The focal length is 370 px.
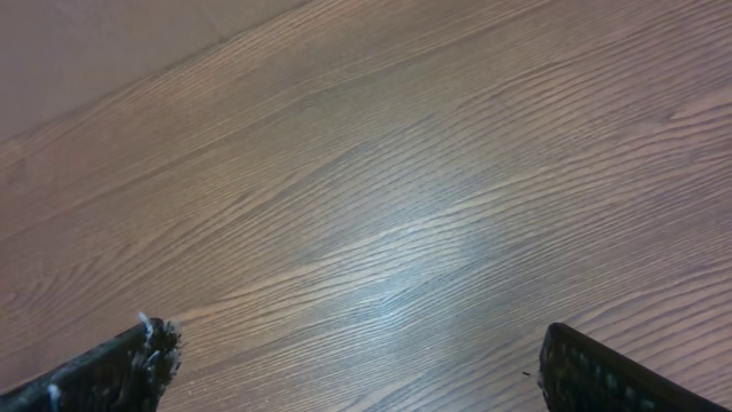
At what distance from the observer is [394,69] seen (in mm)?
510

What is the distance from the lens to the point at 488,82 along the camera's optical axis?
0.480 m

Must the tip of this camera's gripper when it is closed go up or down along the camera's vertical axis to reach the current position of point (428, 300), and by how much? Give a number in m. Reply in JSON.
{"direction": "down", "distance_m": 0.075}

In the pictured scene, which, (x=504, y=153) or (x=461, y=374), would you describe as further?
(x=504, y=153)

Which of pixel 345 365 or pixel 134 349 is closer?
pixel 134 349

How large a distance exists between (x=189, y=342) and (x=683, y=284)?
565mm

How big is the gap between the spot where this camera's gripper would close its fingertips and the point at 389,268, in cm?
35.1

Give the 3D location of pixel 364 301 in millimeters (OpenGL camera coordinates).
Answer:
(2, -114, -437)

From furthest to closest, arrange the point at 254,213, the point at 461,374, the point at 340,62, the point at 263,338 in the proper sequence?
the point at 340,62 > the point at 254,213 > the point at 263,338 > the point at 461,374

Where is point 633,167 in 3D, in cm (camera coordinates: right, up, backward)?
(31.0, 4.2, -42.2)

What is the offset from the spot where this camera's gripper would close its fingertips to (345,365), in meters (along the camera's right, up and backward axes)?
(-0.019, -0.149, -0.328)

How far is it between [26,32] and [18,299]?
14.23 inches

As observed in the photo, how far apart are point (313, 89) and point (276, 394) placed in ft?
1.297

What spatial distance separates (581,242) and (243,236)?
16.07 inches

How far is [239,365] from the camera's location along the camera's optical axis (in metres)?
0.443

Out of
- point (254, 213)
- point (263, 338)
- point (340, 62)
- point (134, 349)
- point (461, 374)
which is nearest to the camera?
point (134, 349)

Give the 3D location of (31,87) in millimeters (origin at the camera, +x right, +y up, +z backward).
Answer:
(-483, 171, -537)

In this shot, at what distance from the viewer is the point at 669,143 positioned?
0.422m

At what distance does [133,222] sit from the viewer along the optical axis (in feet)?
1.710

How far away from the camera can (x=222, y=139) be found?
20.88 inches

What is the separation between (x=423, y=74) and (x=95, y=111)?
1.692 feet

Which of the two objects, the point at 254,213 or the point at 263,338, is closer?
the point at 263,338

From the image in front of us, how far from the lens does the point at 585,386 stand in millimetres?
78

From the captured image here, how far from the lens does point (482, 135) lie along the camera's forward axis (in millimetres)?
464

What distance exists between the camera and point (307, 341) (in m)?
0.437

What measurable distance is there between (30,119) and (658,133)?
887 millimetres

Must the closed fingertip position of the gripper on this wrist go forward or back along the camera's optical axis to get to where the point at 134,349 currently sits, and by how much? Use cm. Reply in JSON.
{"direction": "back", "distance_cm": 1.8}
